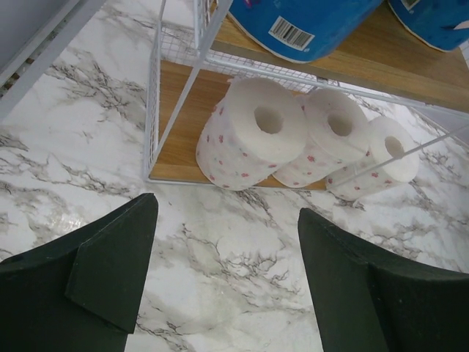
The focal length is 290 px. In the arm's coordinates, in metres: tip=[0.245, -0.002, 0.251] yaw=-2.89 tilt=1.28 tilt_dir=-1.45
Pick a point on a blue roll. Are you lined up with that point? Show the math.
Blue roll: pixel (300, 31)
Spot straight below the gripper: (153, 260)
Error right in the picture ~ 0.034 m
Error up in the picture ~ 0.108 m
Picture right, in the arm's axes = (cos(yaw), sin(yaw)) = (cos(-2.89), sin(-2.89)) = (-0.969, -0.249)
Picture up, in the arm's axes = (-sin(yaw), cos(yaw)) = (0.249, -0.969)
Move = error right * picture right + error up * picture up = 0.034 * (-0.969, -0.249) + 0.108 * (0.249, -0.969) = (-0.006, -0.113) m
Target = tip + move = (0.245, -0.002) + (-0.006, -0.113) = (0.239, -0.115) m
Distance to move = sqrt((-0.006)**2 + (-0.113)**2) = 0.113 m
Lined up (within 0.02 m)? 0.113 >= 0.02, so no
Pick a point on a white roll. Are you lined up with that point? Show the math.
White roll: pixel (254, 132)
Spot straight below the gripper: (153, 260)
Error right in the picture ~ 0.077 m
Error up in the picture ~ 0.128 m
Picture right, in the arm's axes = (cos(yaw), sin(yaw)) = (cos(-2.89), sin(-2.89)) = (-0.969, -0.249)
Picture up, in the arm's axes = (-sin(yaw), cos(yaw)) = (0.249, -0.969)
Move = error right * picture right + error up * picture up = 0.077 * (-0.969, -0.249) + 0.128 * (0.249, -0.969) = (-0.043, -0.143) m
Target = tip + move = (0.245, -0.002) + (-0.043, -0.143) = (0.202, -0.145) m
Distance to move = sqrt((-0.043)**2 + (-0.143)**2) = 0.149 m
Lined up (within 0.02 m)? 0.149 >= 0.02, so no
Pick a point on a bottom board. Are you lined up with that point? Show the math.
Bottom board: pixel (176, 164)
Spot straight below the gripper: (153, 260)
Error right in the picture ~ 0.017 m
Error up in the picture ~ 0.125 m
Picture right, in the arm's axes = (cos(yaw), sin(yaw)) = (cos(-2.89), sin(-2.89)) = (-0.969, -0.249)
Picture up, in the arm's axes = (-sin(yaw), cos(yaw)) = (0.249, -0.969)
Move = error right * picture right + error up * picture up = 0.017 * (-0.969, -0.249) + 0.125 * (0.249, -0.969) = (0.015, -0.125) m
Target = tip + move = (0.245, -0.002) + (0.015, -0.125) = (0.260, -0.127) m
Distance to move = sqrt(0.015**2 + (-0.125)**2) = 0.126 m
Lined up (within 0.02 m)? 0.126 >= 0.02, so no
